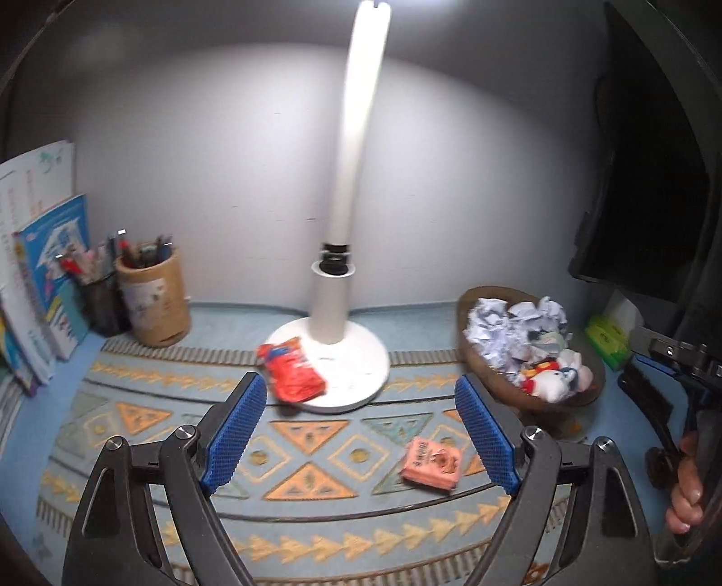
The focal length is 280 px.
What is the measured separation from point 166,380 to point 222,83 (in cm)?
37.4

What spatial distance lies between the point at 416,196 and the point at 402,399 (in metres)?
0.26

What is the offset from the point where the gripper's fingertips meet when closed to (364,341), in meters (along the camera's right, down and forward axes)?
(0.009, 0.020, 0.239)

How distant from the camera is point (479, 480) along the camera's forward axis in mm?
226

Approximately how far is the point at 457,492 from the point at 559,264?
0.47 metres

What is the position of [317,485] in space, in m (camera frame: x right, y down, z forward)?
(-0.037, 0.170, 0.213)

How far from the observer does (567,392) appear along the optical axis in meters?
0.23

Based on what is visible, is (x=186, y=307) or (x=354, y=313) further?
(x=354, y=313)

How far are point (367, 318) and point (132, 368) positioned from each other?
360mm

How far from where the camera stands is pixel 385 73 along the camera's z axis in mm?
255

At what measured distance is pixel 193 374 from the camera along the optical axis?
291 millimetres

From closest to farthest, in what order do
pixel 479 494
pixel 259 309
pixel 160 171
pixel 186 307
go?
pixel 479 494 → pixel 160 171 → pixel 186 307 → pixel 259 309

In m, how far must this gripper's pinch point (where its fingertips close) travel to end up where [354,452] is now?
0.17

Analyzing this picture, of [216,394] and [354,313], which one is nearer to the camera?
[216,394]

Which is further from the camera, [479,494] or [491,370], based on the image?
[491,370]

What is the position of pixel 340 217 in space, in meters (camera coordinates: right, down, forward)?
(-0.018, -0.086, 0.279)

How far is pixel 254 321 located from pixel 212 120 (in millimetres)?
291

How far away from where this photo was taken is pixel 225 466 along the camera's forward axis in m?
0.07

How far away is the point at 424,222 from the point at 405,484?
1.079ft

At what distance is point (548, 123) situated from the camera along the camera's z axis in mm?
299

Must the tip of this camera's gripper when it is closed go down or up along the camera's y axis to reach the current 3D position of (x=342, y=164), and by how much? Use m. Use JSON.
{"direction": "up", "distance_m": 0.168}

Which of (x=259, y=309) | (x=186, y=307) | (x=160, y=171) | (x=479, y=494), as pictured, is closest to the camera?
(x=479, y=494)

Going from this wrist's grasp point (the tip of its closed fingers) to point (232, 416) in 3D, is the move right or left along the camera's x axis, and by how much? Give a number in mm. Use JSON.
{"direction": "left", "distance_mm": 41}

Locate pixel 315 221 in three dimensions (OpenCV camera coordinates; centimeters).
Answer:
(-5.5, -10.5, 35.2)

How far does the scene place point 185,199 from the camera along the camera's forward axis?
302 mm

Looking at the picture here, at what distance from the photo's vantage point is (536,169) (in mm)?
342

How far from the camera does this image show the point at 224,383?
0.959 feet
